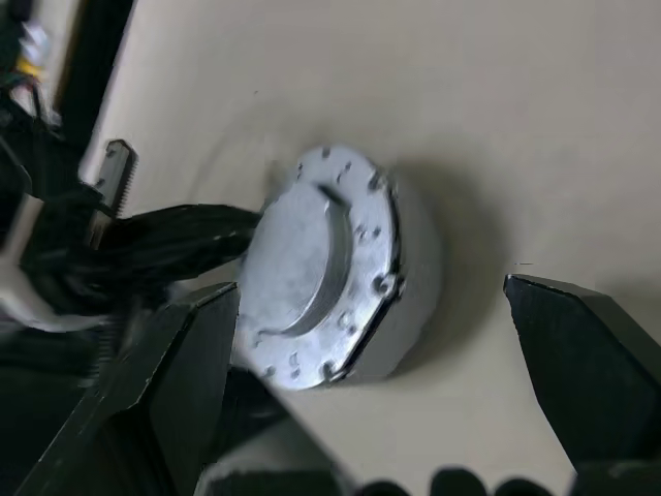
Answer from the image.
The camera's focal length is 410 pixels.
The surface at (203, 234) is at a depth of 0.188 metres.
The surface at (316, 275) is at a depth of 0.136 metres.
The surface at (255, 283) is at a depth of 0.161 metres.
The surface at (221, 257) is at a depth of 0.190 metres.
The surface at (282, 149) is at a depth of 0.254 metres.
